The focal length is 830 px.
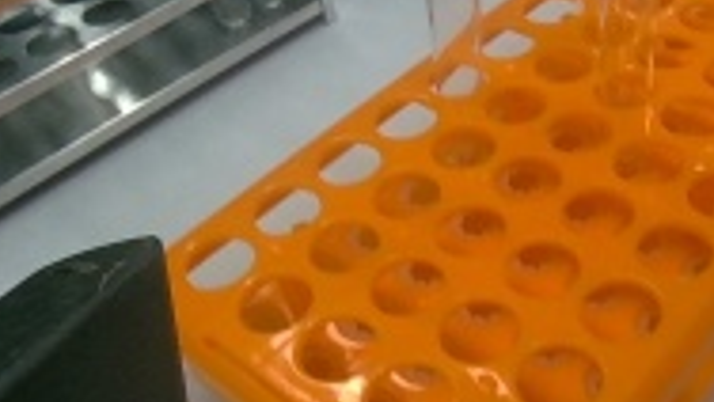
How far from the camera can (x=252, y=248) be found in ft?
0.71

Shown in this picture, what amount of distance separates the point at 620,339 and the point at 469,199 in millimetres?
56

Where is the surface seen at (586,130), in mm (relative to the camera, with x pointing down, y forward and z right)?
(-20, 226, 64)

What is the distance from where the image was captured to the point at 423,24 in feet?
1.20

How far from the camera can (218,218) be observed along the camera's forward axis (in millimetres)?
226

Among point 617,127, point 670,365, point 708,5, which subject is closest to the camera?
point 670,365

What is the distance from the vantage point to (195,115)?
348 mm

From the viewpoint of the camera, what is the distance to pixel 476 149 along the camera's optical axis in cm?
23.2

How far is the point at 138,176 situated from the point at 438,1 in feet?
0.48

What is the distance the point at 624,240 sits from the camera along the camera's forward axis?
18.9 cm

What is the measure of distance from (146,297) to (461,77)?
181 millimetres

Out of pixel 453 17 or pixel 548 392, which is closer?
pixel 548 392

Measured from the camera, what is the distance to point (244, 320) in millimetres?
199

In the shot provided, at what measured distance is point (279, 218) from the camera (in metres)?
0.26

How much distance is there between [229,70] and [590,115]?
186mm

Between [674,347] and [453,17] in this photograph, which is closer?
[674,347]

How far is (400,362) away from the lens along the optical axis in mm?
180

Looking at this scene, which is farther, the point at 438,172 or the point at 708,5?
the point at 708,5

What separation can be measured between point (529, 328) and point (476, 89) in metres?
0.09

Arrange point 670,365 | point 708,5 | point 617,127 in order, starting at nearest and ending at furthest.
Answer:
1. point 670,365
2. point 617,127
3. point 708,5

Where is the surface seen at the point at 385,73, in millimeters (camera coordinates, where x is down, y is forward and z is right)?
(-51, 345, 13)

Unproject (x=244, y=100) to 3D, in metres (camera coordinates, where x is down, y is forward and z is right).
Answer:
(-0.040, 0.349, -0.043)
